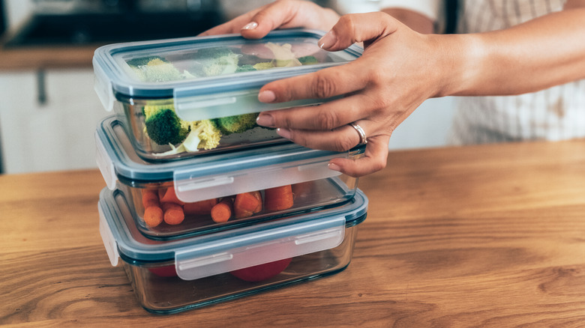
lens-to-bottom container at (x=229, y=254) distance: 58 centimeters
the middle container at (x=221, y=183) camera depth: 56 centimeters
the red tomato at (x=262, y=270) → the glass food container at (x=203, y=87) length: 16 centimeters
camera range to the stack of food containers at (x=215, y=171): 55 centimeters
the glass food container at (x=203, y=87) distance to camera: 53 centimeters
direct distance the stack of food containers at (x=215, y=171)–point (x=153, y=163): 4 centimeters
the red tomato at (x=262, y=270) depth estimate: 60 centimeters
